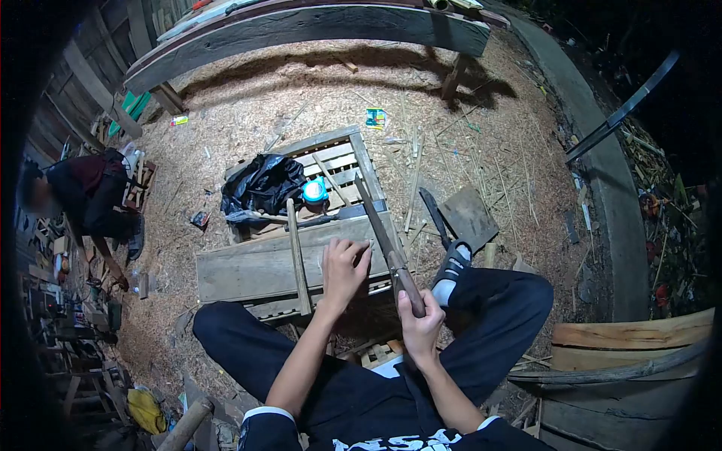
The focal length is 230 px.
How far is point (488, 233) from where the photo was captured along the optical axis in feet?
2.941

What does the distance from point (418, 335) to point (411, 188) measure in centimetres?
71.5

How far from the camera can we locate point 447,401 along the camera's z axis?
31.2 cm

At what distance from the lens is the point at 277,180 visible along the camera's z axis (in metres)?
0.521

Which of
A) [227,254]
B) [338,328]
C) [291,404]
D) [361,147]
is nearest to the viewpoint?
[291,404]

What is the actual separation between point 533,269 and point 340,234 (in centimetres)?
93.5

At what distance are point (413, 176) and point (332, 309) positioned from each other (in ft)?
2.431

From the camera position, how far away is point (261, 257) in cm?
47.6

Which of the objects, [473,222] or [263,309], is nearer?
[263,309]

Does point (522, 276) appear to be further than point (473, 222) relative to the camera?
No

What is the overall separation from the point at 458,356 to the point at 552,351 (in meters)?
0.841

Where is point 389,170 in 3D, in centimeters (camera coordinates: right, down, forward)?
(8.7, -26.7, 98.4)

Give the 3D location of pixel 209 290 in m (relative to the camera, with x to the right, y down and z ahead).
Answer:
(-0.384, 0.140, 0.446)

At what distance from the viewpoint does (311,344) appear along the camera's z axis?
14.09 inches

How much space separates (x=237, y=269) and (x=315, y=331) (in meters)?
0.243

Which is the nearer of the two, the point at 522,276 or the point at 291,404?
the point at 291,404

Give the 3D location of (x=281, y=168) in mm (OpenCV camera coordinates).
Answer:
(-211, -152, 513)

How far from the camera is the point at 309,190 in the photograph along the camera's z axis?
0.509 m

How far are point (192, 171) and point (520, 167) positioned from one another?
69.69 inches

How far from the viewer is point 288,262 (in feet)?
1.542

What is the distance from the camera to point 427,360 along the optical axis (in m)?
0.338

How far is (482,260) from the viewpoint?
88.5 cm

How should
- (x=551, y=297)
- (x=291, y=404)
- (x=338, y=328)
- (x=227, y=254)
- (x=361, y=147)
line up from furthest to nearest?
(x=338, y=328)
(x=361, y=147)
(x=227, y=254)
(x=551, y=297)
(x=291, y=404)
